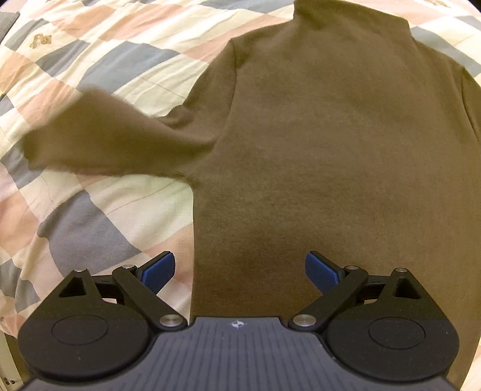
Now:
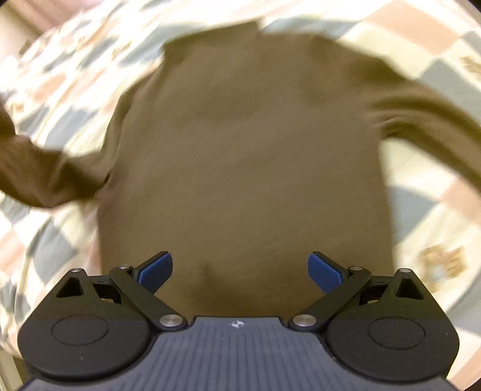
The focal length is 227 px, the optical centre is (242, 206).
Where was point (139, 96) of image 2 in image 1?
[263, 49]
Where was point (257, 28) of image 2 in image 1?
[407, 27]
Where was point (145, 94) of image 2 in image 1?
[274, 49]
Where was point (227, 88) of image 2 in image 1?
[389, 85]
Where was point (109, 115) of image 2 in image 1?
[198, 61]
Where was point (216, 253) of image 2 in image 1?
hidden
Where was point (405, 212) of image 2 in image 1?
out of view
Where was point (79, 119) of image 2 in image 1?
[141, 59]
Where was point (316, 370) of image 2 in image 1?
on the gripper
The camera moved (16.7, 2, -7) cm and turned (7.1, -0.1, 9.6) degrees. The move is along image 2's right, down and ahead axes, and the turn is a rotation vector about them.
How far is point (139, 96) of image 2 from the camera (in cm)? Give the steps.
Same point in image 1: (263, 49)
Lens distortion: too large to triangulate
Estimated depth ≈ 31.5 cm
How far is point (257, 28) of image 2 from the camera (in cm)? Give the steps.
Same point in image 1: (407, 27)
Lens distortion: too large to triangulate
Estimated depth ≈ 28.1 cm
